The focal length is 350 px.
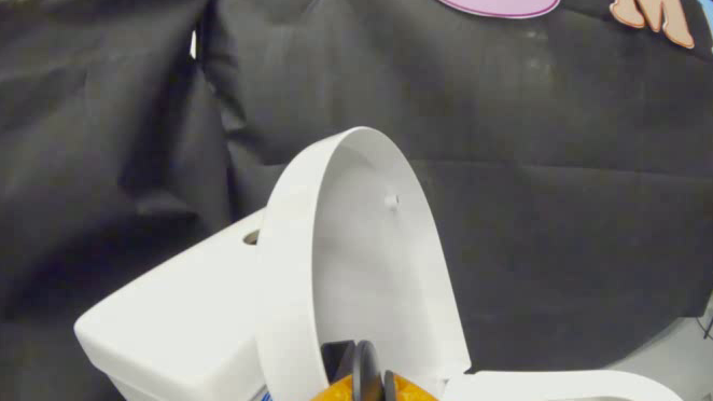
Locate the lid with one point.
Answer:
(359, 261)

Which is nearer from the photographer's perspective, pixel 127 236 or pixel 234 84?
pixel 127 236

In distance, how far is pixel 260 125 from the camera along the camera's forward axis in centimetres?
57.1

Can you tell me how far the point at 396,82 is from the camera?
22.36 inches

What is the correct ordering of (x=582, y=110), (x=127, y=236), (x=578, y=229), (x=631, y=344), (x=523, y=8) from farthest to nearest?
(x=631, y=344) > (x=578, y=229) > (x=582, y=110) > (x=523, y=8) > (x=127, y=236)

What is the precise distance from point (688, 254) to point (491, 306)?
0.602 m

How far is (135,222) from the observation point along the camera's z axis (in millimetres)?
327

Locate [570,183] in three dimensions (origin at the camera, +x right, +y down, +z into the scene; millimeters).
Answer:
(404, -48, 588)

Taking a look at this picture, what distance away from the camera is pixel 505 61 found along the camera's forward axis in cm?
54.2

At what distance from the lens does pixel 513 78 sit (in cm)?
54.8

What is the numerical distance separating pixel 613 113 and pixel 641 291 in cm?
50.7

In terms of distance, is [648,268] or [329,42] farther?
[648,268]

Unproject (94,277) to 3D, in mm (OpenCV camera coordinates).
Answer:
(-261, 75, 270)

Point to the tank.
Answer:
(178, 332)

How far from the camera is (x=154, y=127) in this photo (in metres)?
0.384

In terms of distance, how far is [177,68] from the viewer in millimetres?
428

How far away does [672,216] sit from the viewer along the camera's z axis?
58.4 cm

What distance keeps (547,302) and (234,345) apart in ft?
2.355

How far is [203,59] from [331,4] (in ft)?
0.795
